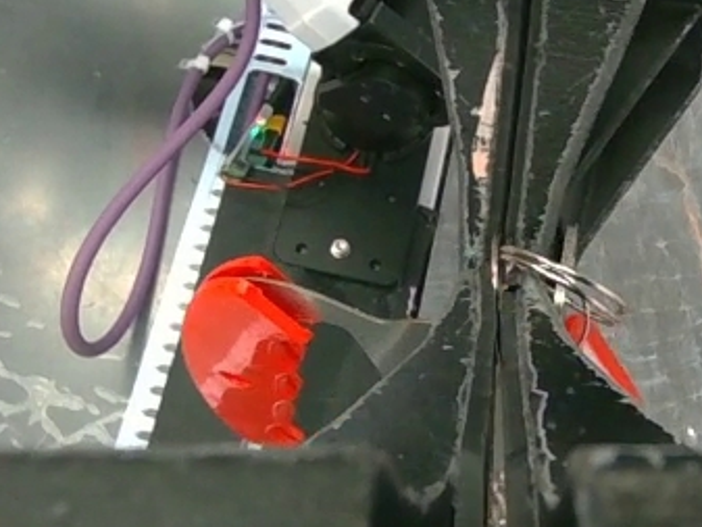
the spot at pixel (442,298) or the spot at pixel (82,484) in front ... the spot at pixel (82,484)
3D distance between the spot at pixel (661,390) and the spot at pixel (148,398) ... 11 inches
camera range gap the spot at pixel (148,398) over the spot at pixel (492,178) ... 13 inches
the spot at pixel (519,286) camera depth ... 5 inches
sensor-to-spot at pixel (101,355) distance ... 19 inches
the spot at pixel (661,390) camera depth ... 19 inches
